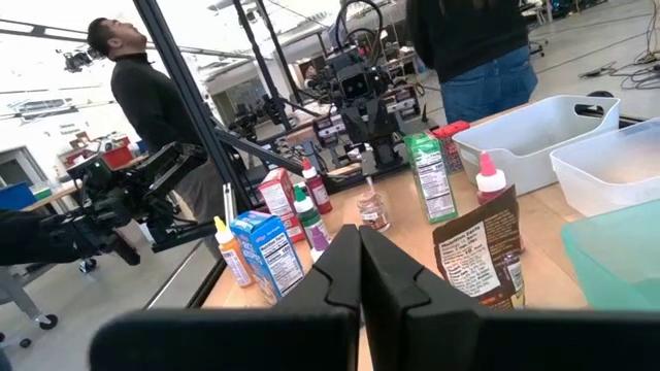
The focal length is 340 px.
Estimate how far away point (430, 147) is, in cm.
45.3
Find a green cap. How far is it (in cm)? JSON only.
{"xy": [299, 192], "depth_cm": 50.7}
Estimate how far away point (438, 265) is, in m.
0.264
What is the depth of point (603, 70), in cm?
356.6
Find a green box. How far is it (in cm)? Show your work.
Position in the image: (423, 143)
Opposite edges: (416, 180), (446, 173)
Span in the image = √((446 − 416)² + (180 − 173)²) = 31 px
Real span ≈ 4.2 cm
Distance from the camera = focal length × real span / span in the image = 340 × 4.2 / 31 = 46.1 cm
